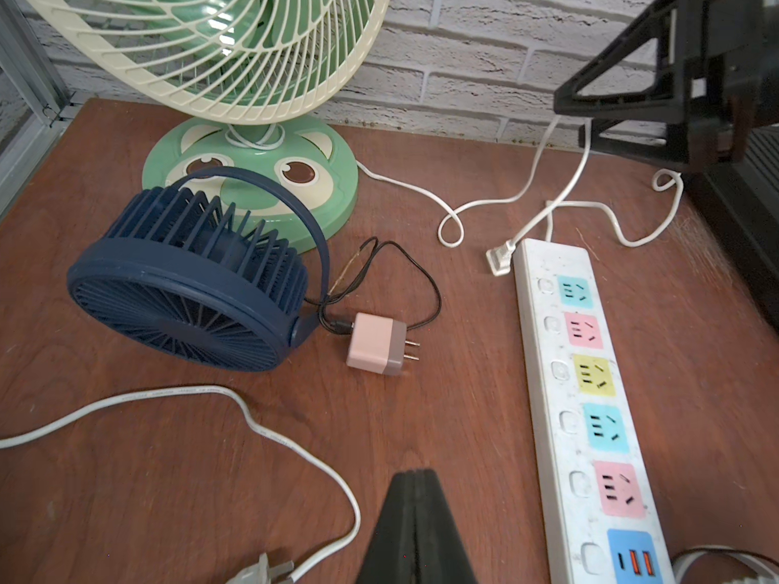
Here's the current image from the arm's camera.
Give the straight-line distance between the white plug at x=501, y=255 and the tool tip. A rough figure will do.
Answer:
0.30 m in a straight line.
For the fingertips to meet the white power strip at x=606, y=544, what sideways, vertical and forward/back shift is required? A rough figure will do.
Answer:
0.13 m right, 0.16 m down and 0.07 m forward from the fingertips.
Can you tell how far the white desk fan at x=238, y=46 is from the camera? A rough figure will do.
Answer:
I'd say 0.24 m.
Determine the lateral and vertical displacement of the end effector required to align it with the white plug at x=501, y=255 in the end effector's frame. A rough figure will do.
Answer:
To center the white plug at x=501, y=255 on the tool axis, the gripper moves 0.09 m right and 0.05 m down.
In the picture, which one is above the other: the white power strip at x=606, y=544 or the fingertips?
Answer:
In the picture, the fingertips are above the white power strip at x=606, y=544.
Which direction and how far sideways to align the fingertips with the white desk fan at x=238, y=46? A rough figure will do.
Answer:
For the white desk fan at x=238, y=46: 0.12 m left.
